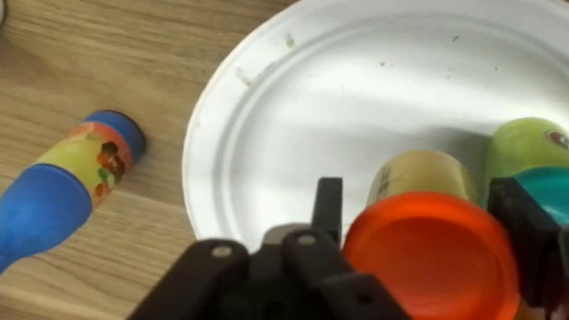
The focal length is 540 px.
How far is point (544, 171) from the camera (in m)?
0.187
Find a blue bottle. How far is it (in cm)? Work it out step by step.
Position in the image: (52, 197)
Edges: (13, 183), (63, 240)
Apparent size = sqrt((63 - 13)**2 + (240 - 183)**2) = 76 px
Physical size ~ 3.0 cm
Distance from the camera = focal length * physical size / apparent size = 540 * 3.0 / 76 = 21.3 cm
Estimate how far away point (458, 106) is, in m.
0.232
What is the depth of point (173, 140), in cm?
27.1
